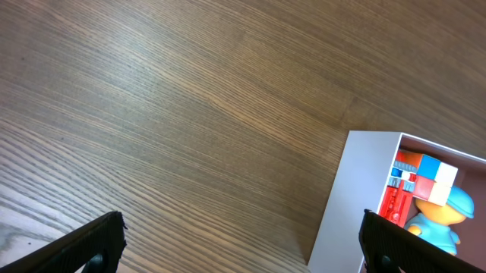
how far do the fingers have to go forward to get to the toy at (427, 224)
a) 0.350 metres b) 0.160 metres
b) 0.160 metres
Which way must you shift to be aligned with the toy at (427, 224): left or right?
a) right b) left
a) right
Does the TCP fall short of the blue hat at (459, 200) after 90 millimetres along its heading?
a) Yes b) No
a) Yes
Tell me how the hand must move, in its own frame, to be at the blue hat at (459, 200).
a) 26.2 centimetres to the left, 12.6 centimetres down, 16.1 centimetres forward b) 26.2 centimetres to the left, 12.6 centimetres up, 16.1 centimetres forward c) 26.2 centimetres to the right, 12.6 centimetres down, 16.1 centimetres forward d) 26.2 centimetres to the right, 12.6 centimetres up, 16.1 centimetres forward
c) 26.2 centimetres to the right, 12.6 centimetres down, 16.1 centimetres forward
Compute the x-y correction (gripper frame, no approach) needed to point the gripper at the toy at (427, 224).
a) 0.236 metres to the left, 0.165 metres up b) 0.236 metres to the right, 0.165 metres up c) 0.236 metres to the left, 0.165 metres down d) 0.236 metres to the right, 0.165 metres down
d) 0.236 metres to the right, 0.165 metres down
